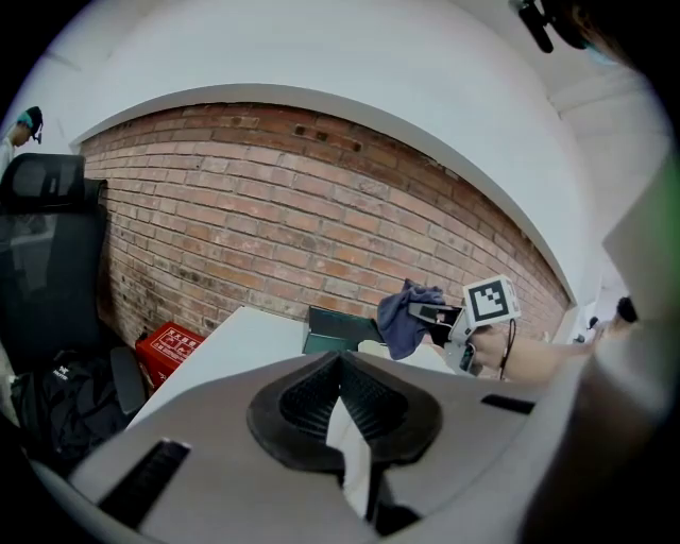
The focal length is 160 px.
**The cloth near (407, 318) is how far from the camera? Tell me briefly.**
Looks like 31.5 centimetres.

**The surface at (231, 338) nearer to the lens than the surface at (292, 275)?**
Yep.

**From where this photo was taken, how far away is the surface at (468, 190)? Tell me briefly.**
Depth: 50.5 centimetres.

